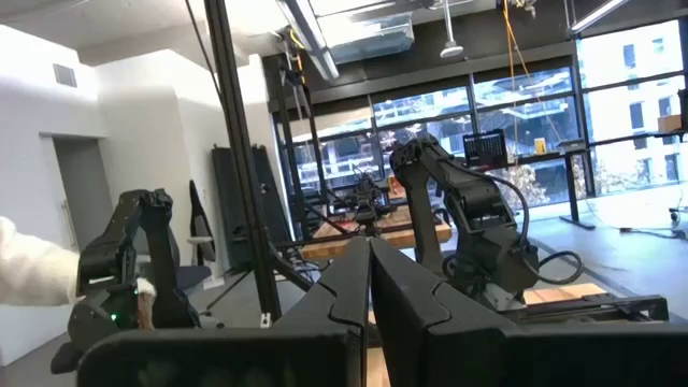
Which one is more in the foreground, pixel <306, 248> or pixel <172, 97>?
Answer: Comparing pixel <306, 248> with pixel <172, 97>, the nearer to the camera is pixel <306, 248>.
How far does the camera sit from pixel <178, 147>?
Answer: From the viewpoint of this photo, pixel <178, 147> is 4.13 m away.
how far away is pixel <328, 106> from the camera in this shot
Answer: Pixel <328, 106> is at a depth of 4.79 m.
In this image, is pixel <185, 139> over 6 m away from the camera? Reply YES or NO.
Answer: NO
